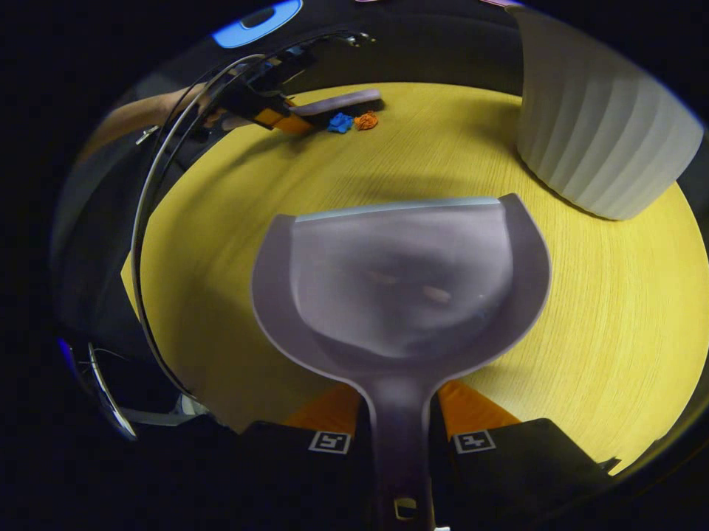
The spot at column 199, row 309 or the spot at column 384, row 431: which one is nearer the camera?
The spot at column 384, row 431.
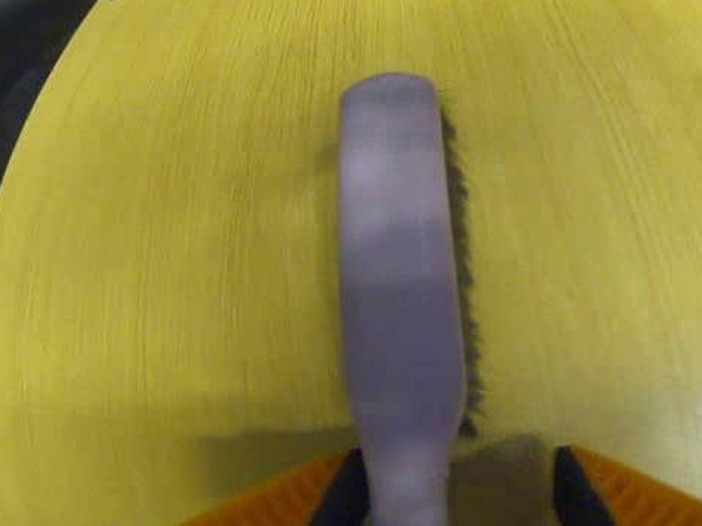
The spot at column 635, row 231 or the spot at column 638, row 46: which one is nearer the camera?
The spot at column 635, row 231.
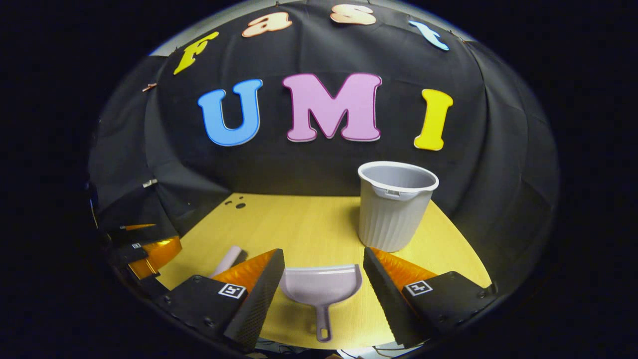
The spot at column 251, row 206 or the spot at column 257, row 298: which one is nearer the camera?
The spot at column 257, row 298.
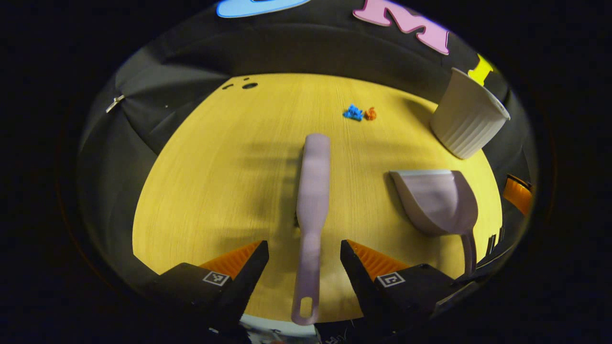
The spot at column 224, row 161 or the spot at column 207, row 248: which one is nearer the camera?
The spot at column 207, row 248.
